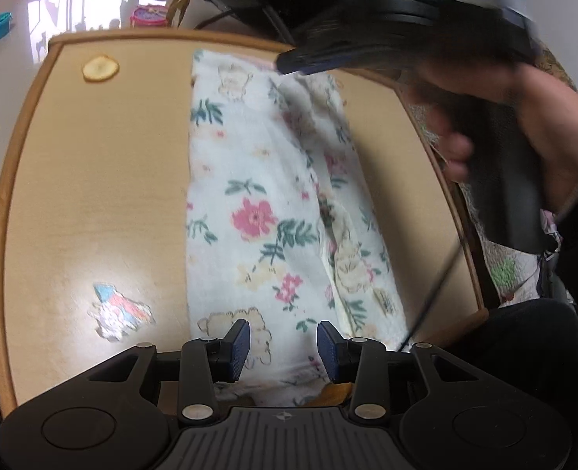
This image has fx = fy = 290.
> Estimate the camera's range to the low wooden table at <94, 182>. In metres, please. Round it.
0.17 m
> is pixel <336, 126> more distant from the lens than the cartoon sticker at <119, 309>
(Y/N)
Y
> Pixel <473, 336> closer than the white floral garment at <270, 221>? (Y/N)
N
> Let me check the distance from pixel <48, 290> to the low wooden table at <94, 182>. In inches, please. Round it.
3 in
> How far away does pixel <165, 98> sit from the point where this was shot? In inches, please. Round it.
9 in
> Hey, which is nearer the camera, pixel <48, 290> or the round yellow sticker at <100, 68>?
Pixel <48, 290>
